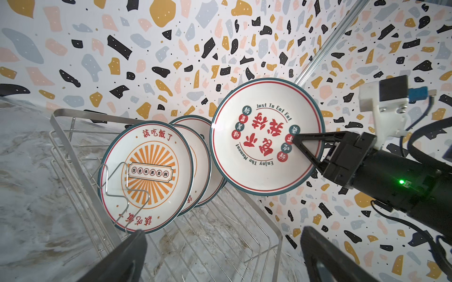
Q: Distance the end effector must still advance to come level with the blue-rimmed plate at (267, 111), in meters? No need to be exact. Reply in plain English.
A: Looks like 0.24 m.
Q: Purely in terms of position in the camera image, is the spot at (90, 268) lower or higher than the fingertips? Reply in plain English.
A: The spot at (90, 268) is lower in the camera image.
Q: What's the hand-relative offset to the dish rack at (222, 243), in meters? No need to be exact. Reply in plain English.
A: Move 0.00 m to the right, 0.29 m down and 0.20 m forward.
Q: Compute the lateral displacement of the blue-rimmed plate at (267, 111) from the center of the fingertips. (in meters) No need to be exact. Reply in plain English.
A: Looks like 0.09 m to the right.
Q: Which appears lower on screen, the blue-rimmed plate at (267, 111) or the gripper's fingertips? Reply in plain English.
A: In the 2D image, the gripper's fingertips appear lower than the blue-rimmed plate at (267, 111).
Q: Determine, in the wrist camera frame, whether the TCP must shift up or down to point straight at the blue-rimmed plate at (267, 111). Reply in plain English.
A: The gripper should go up.
